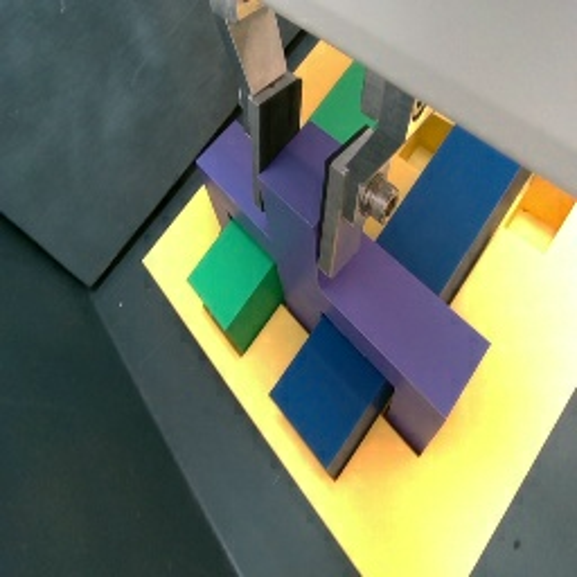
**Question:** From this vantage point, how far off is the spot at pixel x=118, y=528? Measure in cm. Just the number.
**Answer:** 18.7

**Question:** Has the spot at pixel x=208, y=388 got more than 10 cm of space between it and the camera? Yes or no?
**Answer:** Yes

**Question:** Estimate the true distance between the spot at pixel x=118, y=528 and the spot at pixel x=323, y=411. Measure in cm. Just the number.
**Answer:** 12.3

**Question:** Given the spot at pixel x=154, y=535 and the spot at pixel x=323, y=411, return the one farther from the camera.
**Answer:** spot at pixel x=154, y=535

